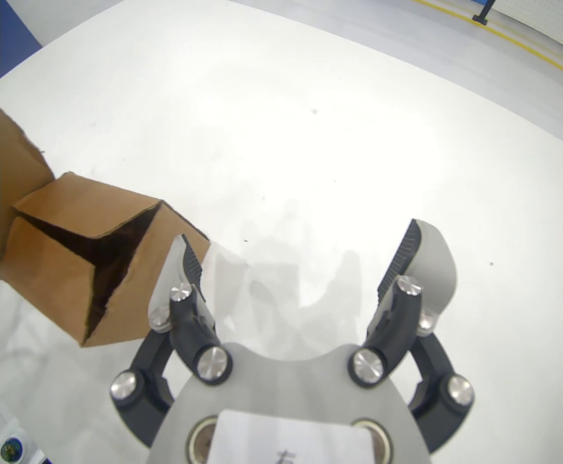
Guess how far the spot at (506, 126) is from the lens. In centimeters, please. Answer: 27.5 cm from the camera.
Guess how far the spot at (451, 56) is from the lens. In centimeters, please. Answer: 148.1 cm from the camera.
Guess how far the spot at (367, 64) is from the lens. In centimeters, please. Answer: 31.5 cm from the camera.
Guess how far the spot at (394, 63) is from the lens. In centimeters, please. Answer: 31.8 cm from the camera.
Guess how far the spot at (184, 309) is from the lens. In centimeters, please. Answer: 7.7 cm from the camera.
Guess how far the spot at (178, 165) is from the lens. In centimeters, please. Answer: 23.0 cm from the camera.
How long would a straight line from the spot at (451, 56) to the spot at (178, 165) be in centimeters? Answer: roughly 216.7 cm
